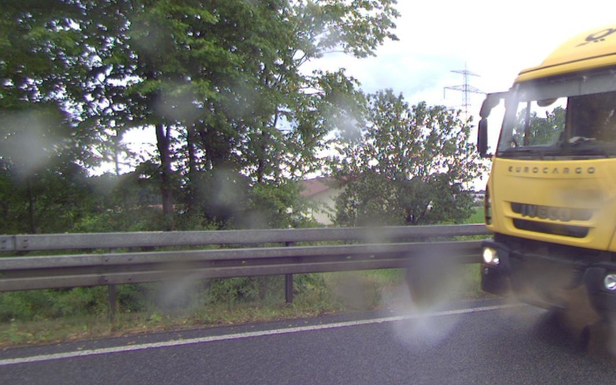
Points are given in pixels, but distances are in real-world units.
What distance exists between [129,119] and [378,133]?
79.4 ft

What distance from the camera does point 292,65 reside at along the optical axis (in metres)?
11.6

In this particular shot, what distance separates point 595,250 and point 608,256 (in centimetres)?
23

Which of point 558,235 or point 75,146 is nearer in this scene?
point 558,235

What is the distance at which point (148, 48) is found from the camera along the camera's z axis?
8510 mm

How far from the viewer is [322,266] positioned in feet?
23.1

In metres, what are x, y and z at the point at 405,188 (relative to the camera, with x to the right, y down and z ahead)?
(5.52, -0.22, 32.22)

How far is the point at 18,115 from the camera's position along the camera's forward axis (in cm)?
798

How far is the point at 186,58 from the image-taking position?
28.5 feet

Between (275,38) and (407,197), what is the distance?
2457 centimetres

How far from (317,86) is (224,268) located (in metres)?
6.51

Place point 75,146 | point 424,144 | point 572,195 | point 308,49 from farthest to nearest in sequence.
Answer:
point 424,144 > point 75,146 > point 308,49 > point 572,195

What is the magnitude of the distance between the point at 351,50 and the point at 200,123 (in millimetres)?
3899

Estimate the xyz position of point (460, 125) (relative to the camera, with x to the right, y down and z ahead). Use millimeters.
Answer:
(8148, -3448, 29993)

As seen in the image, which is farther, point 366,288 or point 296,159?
point 366,288

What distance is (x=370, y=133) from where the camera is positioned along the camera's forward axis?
112 ft

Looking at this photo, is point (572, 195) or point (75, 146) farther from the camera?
point (75, 146)

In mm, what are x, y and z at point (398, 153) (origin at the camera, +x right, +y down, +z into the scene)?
(4863, -2029, 30411)

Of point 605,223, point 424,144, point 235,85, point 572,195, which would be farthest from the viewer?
point 424,144

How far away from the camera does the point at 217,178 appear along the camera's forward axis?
35.3 ft

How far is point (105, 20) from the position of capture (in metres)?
8.17

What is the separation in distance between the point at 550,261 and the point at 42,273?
528 centimetres

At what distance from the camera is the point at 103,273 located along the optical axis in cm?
610
